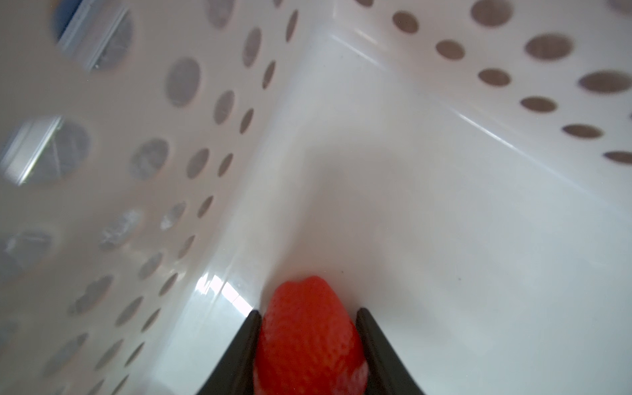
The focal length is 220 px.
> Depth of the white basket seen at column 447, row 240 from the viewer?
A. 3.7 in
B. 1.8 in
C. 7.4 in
A. 3.7 in
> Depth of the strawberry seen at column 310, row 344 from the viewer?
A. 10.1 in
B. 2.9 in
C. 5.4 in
B. 2.9 in
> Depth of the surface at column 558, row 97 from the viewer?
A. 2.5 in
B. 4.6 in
A. 2.5 in
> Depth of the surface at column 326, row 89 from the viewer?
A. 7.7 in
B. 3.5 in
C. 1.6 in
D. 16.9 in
B. 3.5 in
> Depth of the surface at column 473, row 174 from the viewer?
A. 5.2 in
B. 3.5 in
B. 3.5 in
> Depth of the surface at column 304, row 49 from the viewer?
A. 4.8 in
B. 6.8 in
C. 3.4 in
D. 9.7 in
C. 3.4 in
